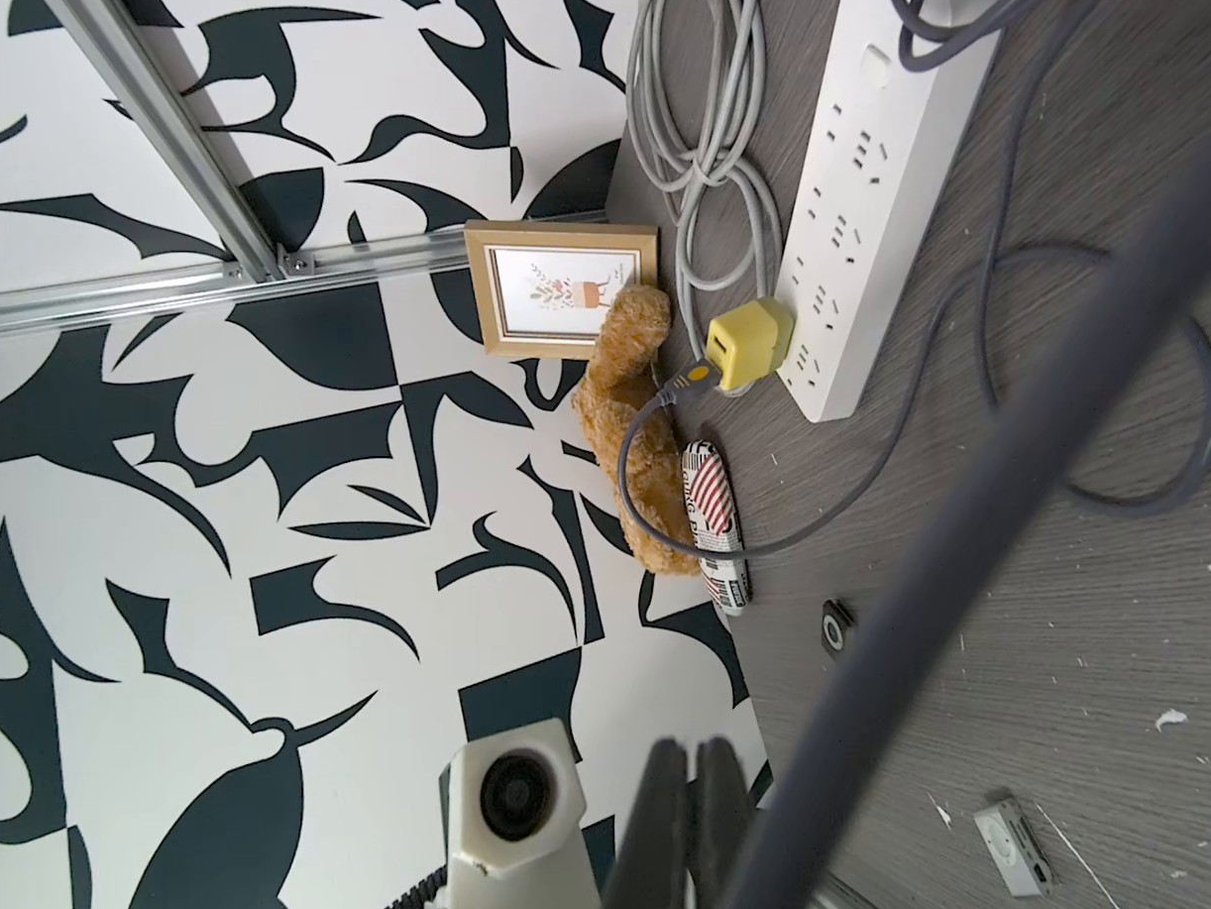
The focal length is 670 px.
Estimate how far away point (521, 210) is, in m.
0.821
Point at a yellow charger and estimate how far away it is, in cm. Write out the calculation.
Location: (750, 338)
Endpoints: (711, 363), (795, 321)
Apparent span = √((795 - 711)² + (363 - 321)²) = 94 px
Actual span ≈ 5.5 cm
Depth = focal length · actual span / apparent span = 670 · 5.5 / 94 = 39.2 cm
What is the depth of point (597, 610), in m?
0.761
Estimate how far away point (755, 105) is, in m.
0.428
